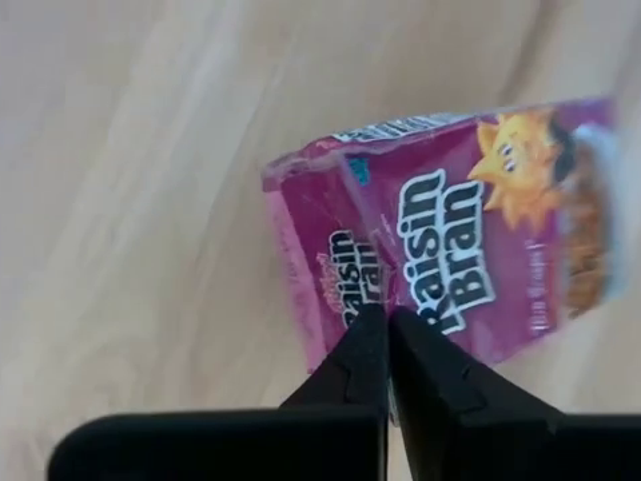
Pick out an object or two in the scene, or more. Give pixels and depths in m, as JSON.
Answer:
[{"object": "purple Raisin Bran box", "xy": [452, 247], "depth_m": 0.116}]

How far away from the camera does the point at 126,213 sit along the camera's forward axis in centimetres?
16.2

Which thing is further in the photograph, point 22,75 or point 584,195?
point 22,75

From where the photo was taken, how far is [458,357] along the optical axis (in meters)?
0.074

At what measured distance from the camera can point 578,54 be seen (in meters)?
0.186

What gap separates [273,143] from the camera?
168 millimetres

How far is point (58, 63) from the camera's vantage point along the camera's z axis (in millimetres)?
156

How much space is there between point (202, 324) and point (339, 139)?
0.310ft

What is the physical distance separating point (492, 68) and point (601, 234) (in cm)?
8.5

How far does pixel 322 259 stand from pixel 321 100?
0.080m

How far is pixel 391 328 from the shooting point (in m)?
0.092

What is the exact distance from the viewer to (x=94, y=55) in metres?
0.157

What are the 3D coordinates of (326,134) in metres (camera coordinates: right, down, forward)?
(0.003, -0.042, 0.171)

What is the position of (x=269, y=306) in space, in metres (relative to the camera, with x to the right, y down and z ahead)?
(-0.020, 0.026, 0.171)

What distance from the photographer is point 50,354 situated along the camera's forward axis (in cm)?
16.0

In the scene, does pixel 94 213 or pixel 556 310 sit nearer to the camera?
pixel 556 310

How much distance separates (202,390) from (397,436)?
0.275 ft

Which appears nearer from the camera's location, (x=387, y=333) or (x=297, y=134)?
(x=387, y=333)
